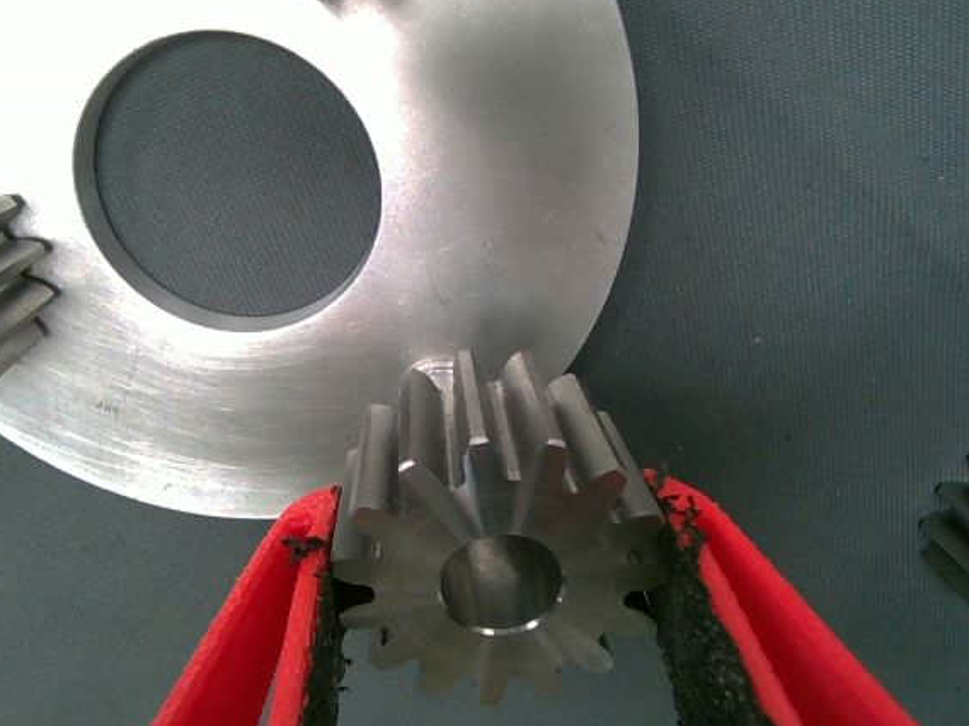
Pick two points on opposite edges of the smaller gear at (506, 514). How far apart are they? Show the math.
Real size ≈ 4.2 cm
Edges: (478, 682), (531, 365)
Size in pixels = √((531 − 478)² + (682 − 365)²) = 321 px
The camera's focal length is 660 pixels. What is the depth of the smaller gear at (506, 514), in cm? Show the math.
Distance from the camera = focal length × real size ÷ size in pixels = 660 × 4.2 ÷ 321 = 8.6 cm
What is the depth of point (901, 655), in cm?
17.4
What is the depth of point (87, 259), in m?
0.115
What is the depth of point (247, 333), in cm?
12.3
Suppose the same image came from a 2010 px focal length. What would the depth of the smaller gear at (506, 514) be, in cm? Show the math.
Distance from the camera = focal length × real size ÷ size in pixels = 2010 × 4.2 ÷ 321 = 26.3 cm
